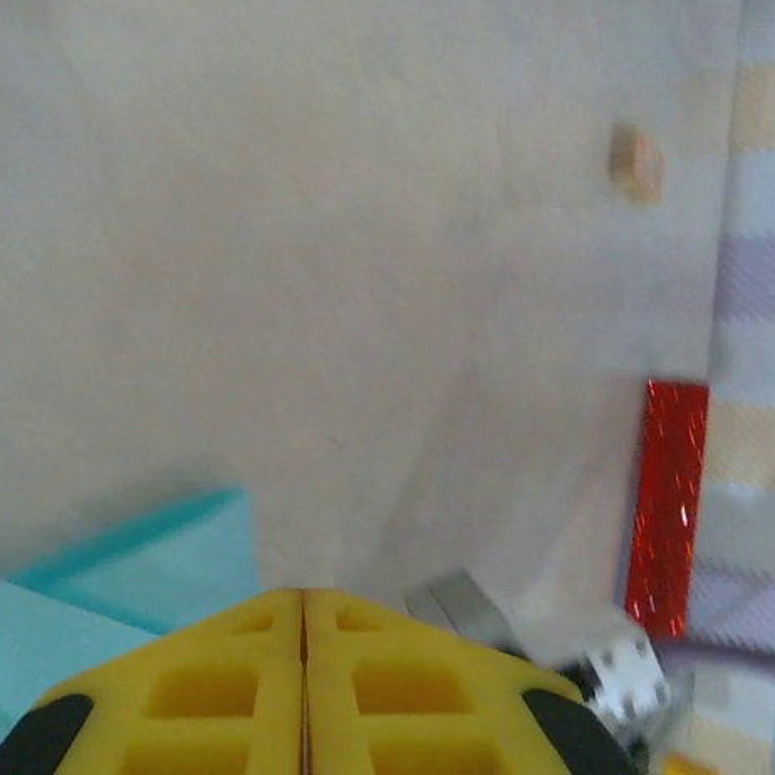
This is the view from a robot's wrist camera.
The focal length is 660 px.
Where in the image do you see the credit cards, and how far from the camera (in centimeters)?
This photo doesn't show any credit cards.

